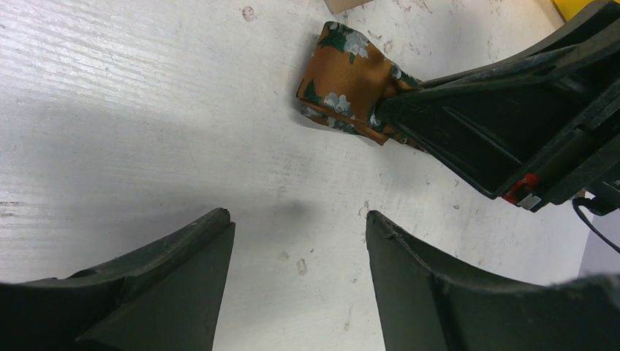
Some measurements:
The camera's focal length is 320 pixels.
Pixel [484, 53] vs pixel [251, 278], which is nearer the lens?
Pixel [251, 278].
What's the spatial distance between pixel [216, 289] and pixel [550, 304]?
110 millimeters.
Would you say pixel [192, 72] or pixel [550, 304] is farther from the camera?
Pixel [192, 72].
